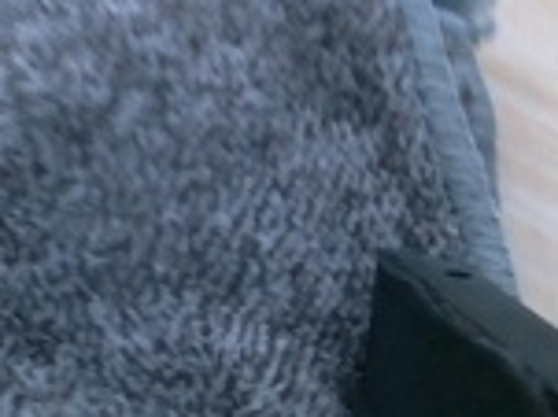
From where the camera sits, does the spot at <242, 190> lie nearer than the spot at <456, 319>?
No

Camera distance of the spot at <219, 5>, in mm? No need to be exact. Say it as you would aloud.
One hundred twenty-six millimetres

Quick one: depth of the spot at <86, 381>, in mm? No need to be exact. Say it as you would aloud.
Ninety-four millimetres

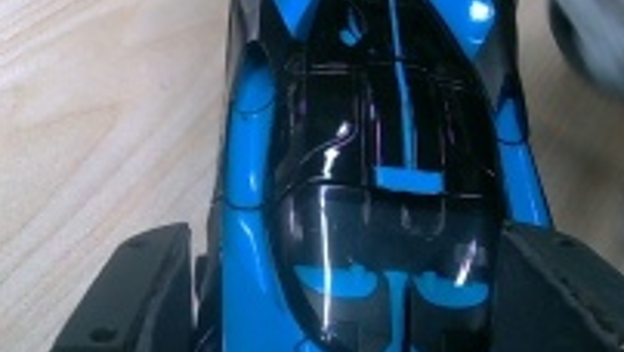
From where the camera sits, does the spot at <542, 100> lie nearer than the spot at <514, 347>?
No

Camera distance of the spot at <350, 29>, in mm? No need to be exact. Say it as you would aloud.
One hundred twenty-eight millimetres

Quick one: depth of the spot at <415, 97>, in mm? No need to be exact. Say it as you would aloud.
One hundred eight millimetres

